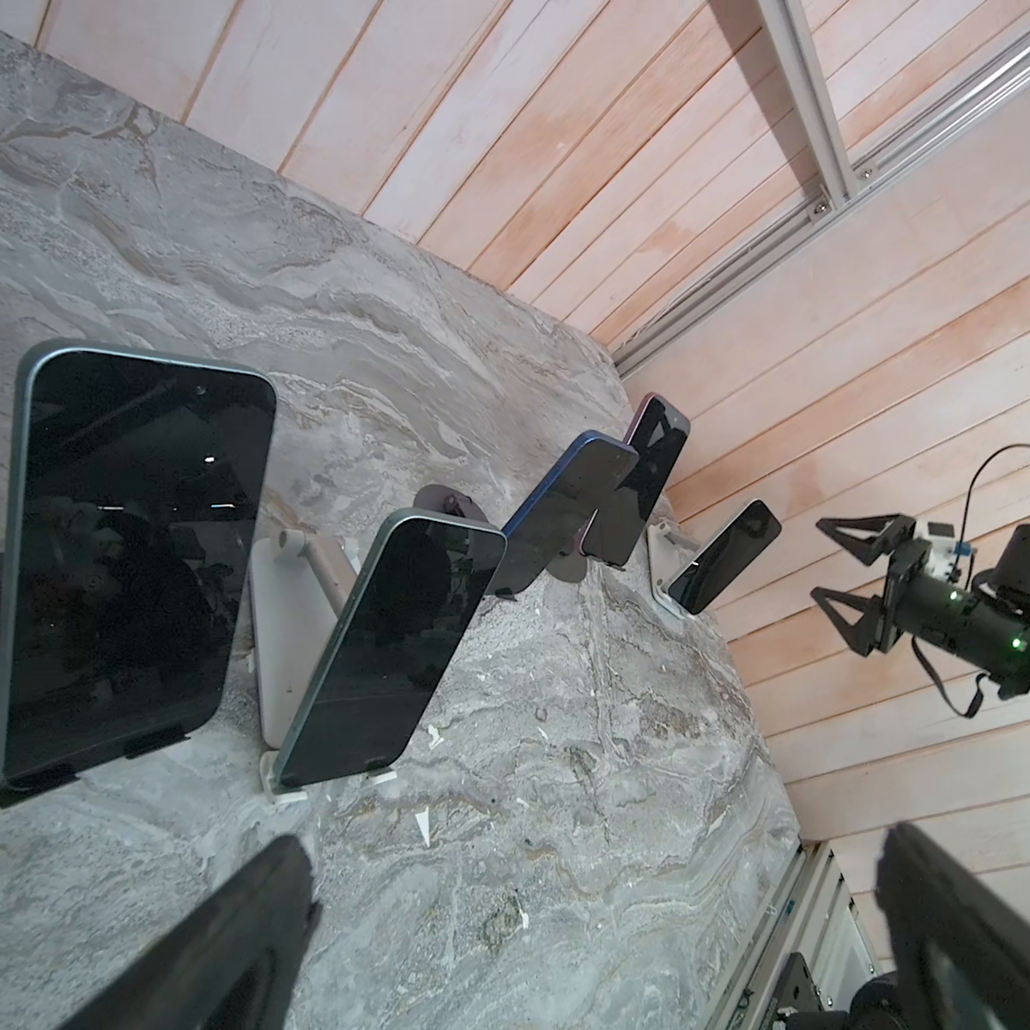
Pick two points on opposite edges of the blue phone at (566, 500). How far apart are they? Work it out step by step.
Physical span ≈ 14.5 cm
Edge pixels: (492, 593), (615, 440)
Span in the image = sqrt((615 - 492)^2 + (593 - 440)^2) = 196 px
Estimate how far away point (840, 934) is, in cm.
70.7
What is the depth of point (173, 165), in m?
0.393
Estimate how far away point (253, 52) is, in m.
0.397
